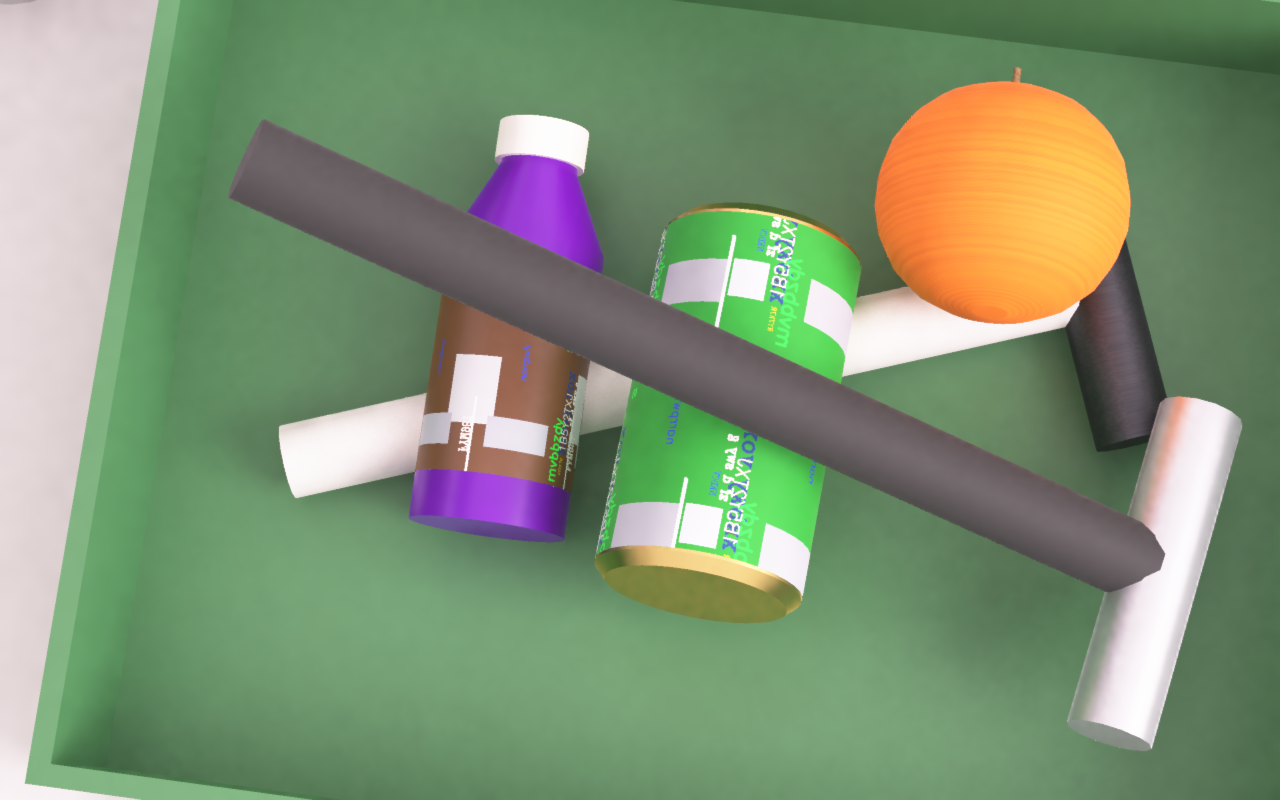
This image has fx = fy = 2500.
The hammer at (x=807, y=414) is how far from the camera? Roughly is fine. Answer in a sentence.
As far as I can tell, the hammer at (x=807, y=414) is 0.75 m from the camera.
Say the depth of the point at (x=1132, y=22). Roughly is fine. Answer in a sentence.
Seen from the camera, the point at (x=1132, y=22) lies at a depth of 0.83 m.
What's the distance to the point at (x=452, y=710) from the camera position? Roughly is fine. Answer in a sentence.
Relative to the camera, the point at (x=452, y=710) sits at a depth of 0.83 m.
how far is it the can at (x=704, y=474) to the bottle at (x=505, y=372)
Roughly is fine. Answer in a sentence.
The direct distance between the can at (x=704, y=474) and the bottle at (x=505, y=372) works out to 0.08 m.
